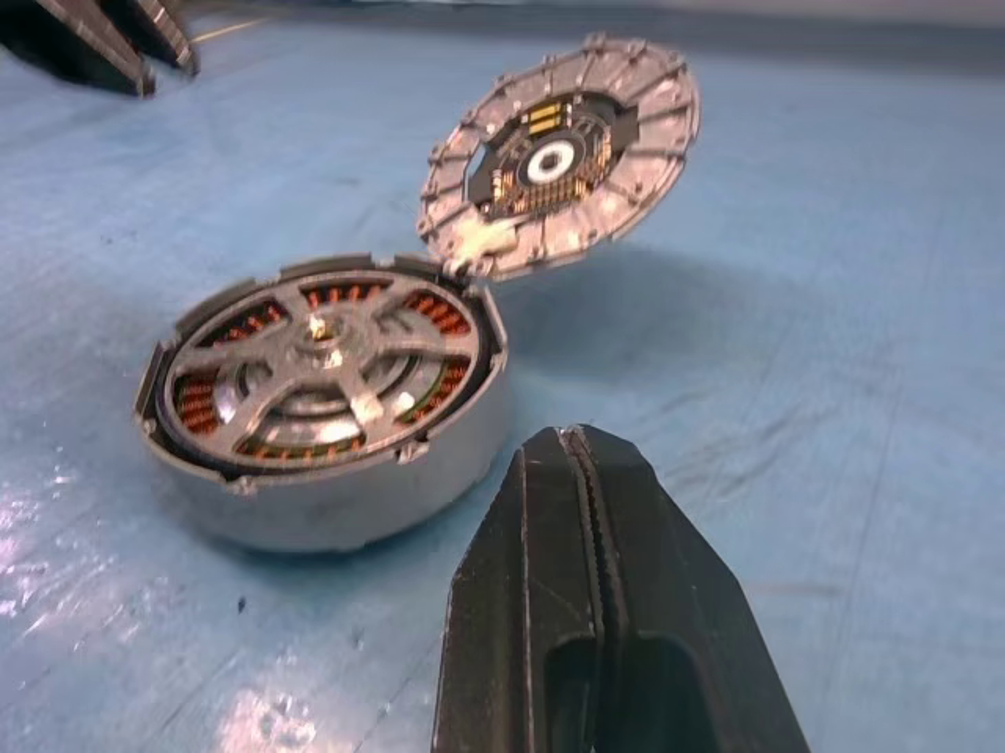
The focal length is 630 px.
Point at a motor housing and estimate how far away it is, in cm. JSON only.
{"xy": [360, 494], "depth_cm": 14.0}
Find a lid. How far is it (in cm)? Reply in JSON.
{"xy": [558, 156], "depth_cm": 19.6}
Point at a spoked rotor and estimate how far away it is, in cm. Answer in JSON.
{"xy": [321, 369], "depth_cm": 16.2}
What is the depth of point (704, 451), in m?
0.172
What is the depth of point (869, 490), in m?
0.162
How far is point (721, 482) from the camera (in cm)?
16.4
